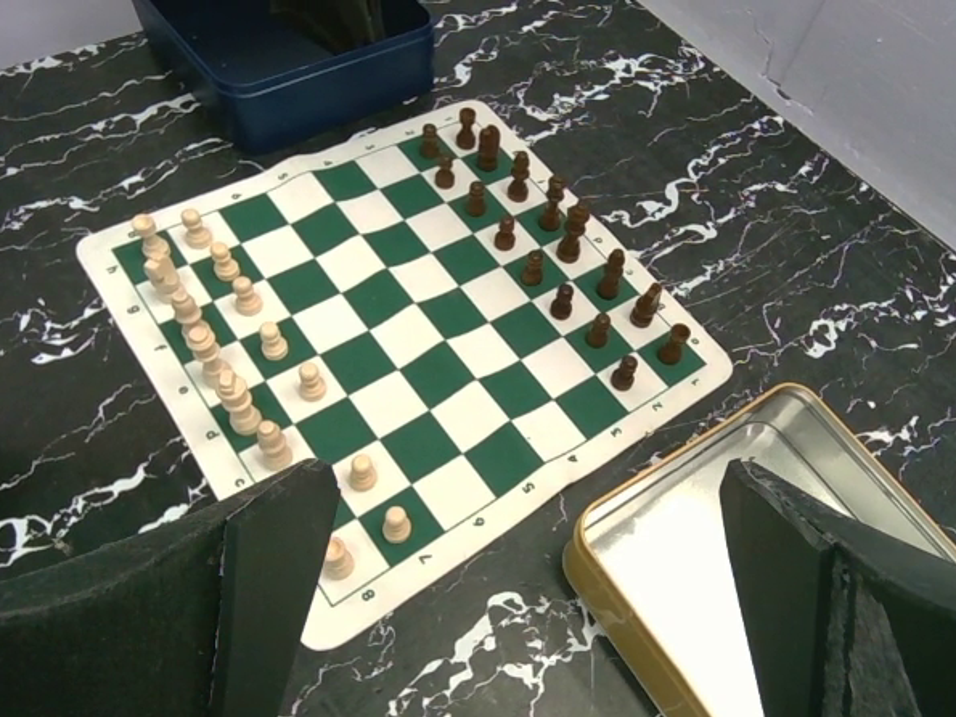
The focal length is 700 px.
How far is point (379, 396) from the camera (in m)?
0.45
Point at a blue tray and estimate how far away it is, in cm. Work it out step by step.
Position in the image: (277, 89)
Edges: (182, 77), (433, 77)
Span in the image = 433 - 182 = 251 px
Real span ≈ 19.1 cm
Distance = focal length · real span / span in the image = 700 · 19.1 / 251 = 53.3 cm
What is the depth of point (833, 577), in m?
0.09
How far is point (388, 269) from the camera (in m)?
0.50
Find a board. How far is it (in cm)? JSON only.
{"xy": [471, 397], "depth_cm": 45.6}
